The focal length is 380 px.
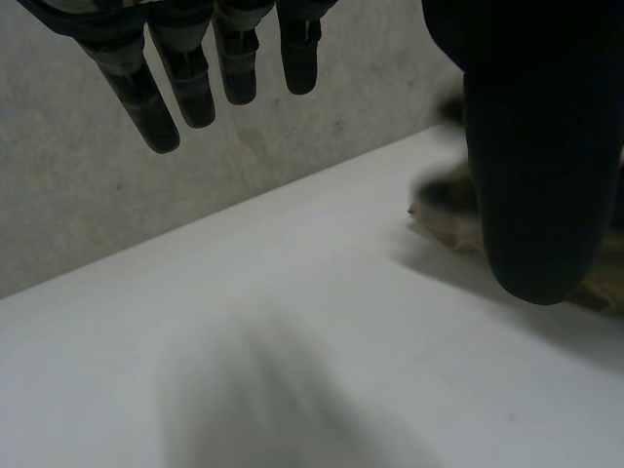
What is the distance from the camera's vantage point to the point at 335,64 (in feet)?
2.415

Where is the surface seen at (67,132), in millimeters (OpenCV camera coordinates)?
(-369, -158, 571)

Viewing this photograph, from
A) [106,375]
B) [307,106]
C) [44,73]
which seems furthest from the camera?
[307,106]

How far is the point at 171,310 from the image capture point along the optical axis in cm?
38.3

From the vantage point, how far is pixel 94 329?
0.388 meters

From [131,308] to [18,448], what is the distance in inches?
6.72

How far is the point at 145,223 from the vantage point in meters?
0.650

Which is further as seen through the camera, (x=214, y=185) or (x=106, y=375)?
(x=214, y=185)

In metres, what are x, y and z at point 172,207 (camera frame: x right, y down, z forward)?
(-0.244, -0.052, 0.663)

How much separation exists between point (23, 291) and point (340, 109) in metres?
0.630

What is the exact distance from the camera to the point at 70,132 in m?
0.573

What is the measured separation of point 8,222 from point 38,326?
0.225m

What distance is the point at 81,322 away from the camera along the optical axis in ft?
1.352

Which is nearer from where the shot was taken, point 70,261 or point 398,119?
point 70,261

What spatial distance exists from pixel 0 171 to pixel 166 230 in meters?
0.243

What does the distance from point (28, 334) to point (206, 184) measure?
1.154 feet

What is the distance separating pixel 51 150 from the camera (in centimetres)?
56.7

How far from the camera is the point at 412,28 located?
0.792 m

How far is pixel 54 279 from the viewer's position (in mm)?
600

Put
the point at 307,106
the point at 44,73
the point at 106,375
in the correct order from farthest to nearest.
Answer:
the point at 307,106, the point at 44,73, the point at 106,375

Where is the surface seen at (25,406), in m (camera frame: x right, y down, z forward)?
(-0.225, 0.132, 0.297)

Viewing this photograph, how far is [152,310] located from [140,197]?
30.7 centimetres
